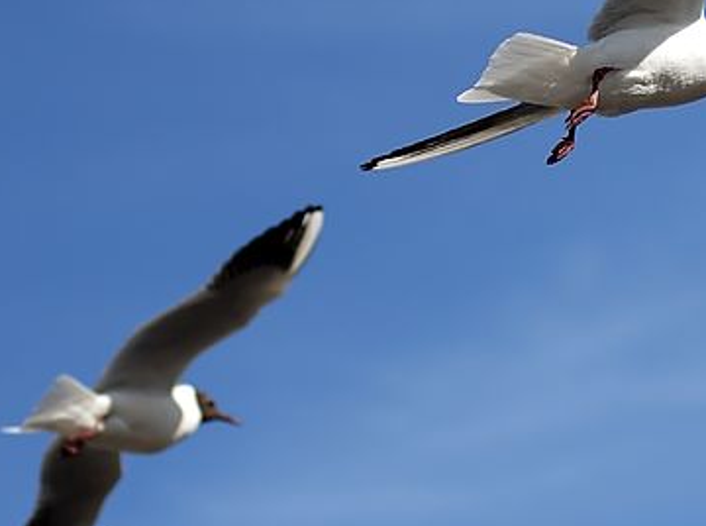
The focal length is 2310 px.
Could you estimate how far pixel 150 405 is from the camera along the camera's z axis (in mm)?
14402

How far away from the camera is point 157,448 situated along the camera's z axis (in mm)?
14734

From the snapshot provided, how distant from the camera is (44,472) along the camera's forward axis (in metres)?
14.6

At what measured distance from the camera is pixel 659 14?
944 cm

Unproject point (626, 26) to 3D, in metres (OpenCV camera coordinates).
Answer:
(1.12, -0.97, 9.45)

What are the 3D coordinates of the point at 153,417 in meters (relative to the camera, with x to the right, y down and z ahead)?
(-1.24, 0.96, 14.43)

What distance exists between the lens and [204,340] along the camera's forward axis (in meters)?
14.0

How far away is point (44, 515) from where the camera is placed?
1475cm

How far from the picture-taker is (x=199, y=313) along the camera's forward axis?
13.6 meters

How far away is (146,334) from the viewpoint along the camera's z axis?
13.9 metres

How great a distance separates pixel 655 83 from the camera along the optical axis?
9.34m

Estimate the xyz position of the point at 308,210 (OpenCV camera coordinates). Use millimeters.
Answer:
(-252, -298, 13248)
